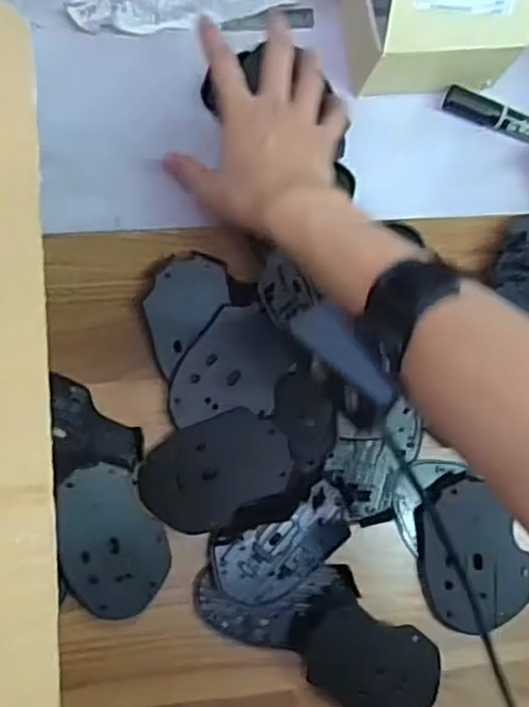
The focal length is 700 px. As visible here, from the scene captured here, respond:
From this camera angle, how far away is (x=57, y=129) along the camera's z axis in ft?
1.862

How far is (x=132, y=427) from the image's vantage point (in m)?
0.510

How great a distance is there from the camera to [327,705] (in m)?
0.496

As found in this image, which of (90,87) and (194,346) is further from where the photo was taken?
(90,87)

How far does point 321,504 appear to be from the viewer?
0.510 metres

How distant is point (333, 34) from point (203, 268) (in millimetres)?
259

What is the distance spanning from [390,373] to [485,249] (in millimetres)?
244

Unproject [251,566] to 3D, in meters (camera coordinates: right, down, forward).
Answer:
(-0.009, 0.152, 0.490)

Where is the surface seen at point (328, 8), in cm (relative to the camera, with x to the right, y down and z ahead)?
(5.3, -29.3, 63.5)

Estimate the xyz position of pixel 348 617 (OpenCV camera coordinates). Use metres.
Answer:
(0.060, 0.188, 0.489)

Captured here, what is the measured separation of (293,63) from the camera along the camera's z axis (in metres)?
0.521

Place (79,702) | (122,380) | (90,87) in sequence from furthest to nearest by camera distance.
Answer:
(90,87)
(122,380)
(79,702)

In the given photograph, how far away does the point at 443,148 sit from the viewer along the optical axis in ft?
2.079

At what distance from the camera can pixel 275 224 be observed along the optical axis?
441 mm

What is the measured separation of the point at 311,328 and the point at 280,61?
0.242m

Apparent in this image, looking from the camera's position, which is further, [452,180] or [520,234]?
[452,180]

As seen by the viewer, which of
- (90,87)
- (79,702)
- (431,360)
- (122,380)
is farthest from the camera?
(90,87)

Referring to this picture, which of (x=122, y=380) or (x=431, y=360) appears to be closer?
(x=431, y=360)

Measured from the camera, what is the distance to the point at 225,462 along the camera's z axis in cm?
50.1

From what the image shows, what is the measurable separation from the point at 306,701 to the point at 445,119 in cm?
48.9

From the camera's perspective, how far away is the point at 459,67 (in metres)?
0.614

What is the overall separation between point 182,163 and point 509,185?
0.286 metres

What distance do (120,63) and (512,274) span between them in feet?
1.160
